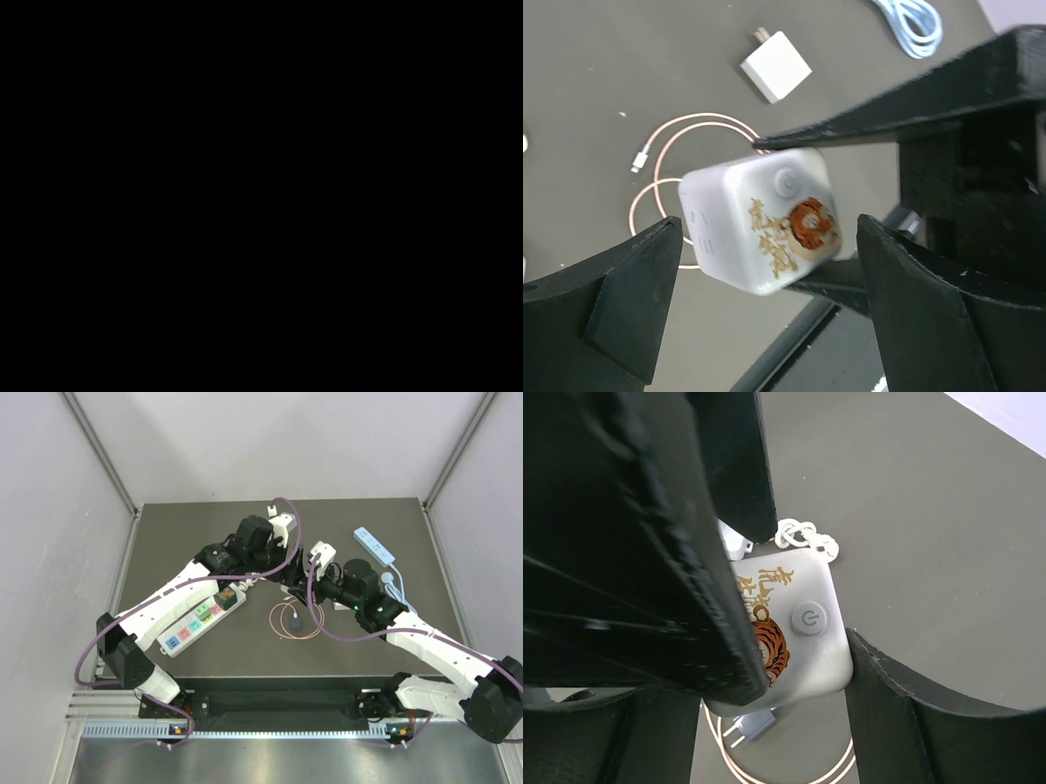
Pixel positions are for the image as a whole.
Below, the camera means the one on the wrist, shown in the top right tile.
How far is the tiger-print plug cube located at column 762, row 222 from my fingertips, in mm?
8 mm
